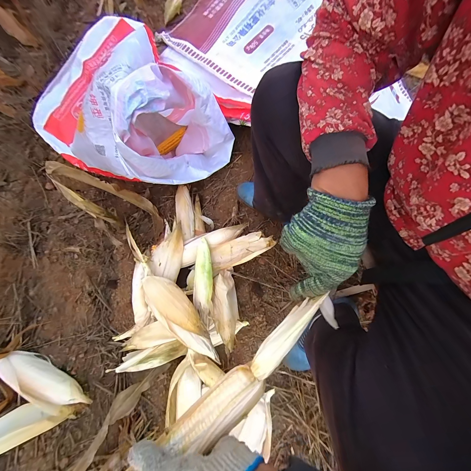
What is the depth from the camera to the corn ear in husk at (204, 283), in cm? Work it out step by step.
Opposite edges: (204, 238), (202, 320)
Actual span across the view ≈ 22.8 cm
Span in pixels = √((204 − 202)² + (320 − 238)²) = 82 px
Focal length ≈ 220 px
Distance from the camera = focal length × actual span ÷ span in pixels = 220 × 22.8 ÷ 82 = 61.2 cm
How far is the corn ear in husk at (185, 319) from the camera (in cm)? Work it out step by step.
Opposite edges: (152, 275), (214, 361)
Actual span across the view ≈ 26.4 cm
Span in pixels = √((214 − 152)² + (361 − 275)²) = 106 px
Distance from the camera = focal length × actual span ÷ span in pixels = 220 × 26.4 ÷ 106 = 54.8 cm
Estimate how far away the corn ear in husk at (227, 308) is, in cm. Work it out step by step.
Opposite edges: (220, 271), (228, 358)
Actual span across the view ≈ 22.7 cm
Span in pixels = √((228 − 220)² + (358 − 271)²) = 87 px
Distance from the camera = focal length × actual span ÷ span in pixels = 220 × 22.7 ÷ 87 = 57.4 cm
